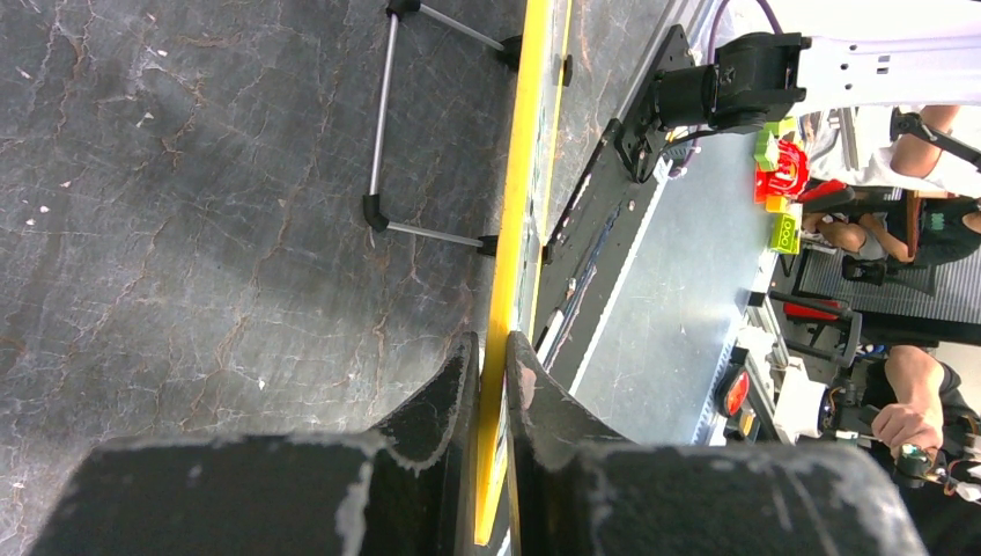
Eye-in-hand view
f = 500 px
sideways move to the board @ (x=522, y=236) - Right by 9 mm.
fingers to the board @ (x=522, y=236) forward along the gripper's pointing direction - 16 mm.
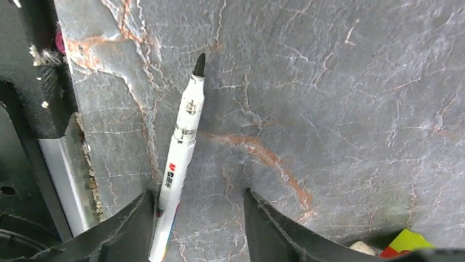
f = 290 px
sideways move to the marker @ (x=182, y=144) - Left by 6 mm.
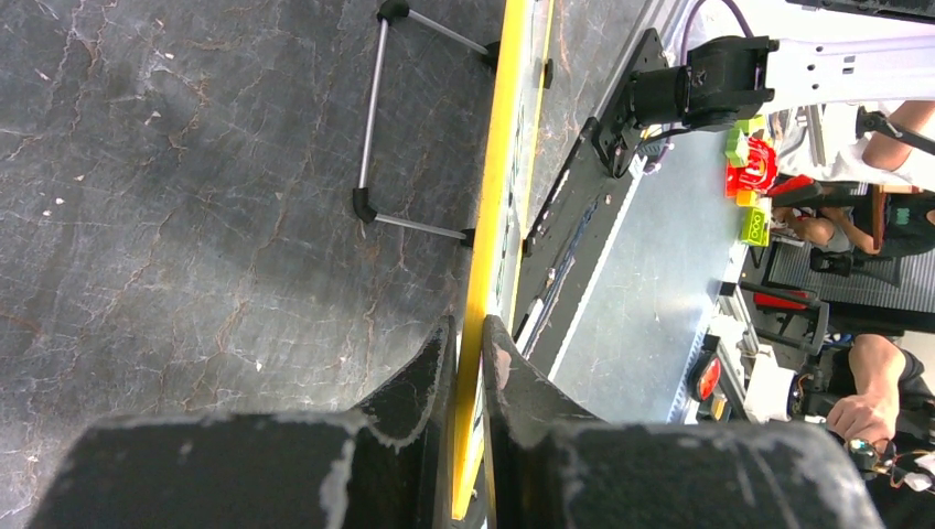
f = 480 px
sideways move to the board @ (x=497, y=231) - Right by 9 mm.
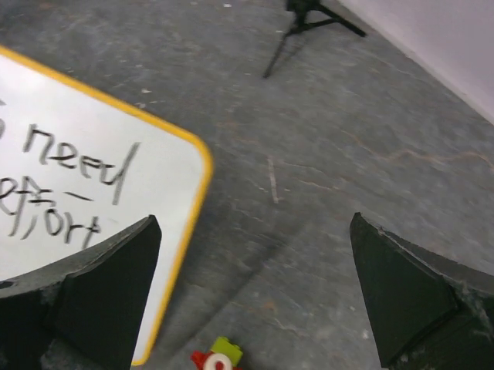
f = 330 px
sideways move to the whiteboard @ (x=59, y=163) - Left by 176 mm.
